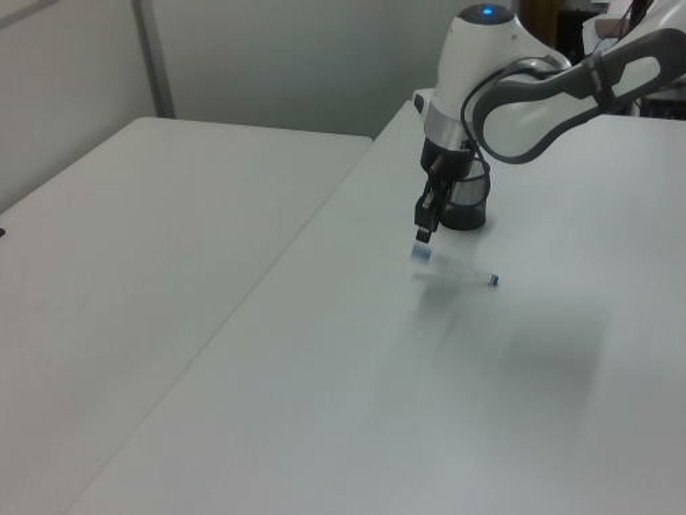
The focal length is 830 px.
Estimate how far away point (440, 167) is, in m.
1.157
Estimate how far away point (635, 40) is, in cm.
90.3
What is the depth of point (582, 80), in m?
0.930
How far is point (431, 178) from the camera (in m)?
1.175
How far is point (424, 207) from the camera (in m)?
1.176
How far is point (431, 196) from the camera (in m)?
1.182
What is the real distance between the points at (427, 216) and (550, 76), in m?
0.270
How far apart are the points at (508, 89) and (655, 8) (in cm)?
17.7
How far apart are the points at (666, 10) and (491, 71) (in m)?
0.224
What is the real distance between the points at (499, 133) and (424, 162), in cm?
20.3
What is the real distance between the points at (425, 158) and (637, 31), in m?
0.346
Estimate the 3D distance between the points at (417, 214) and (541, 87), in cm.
29.6
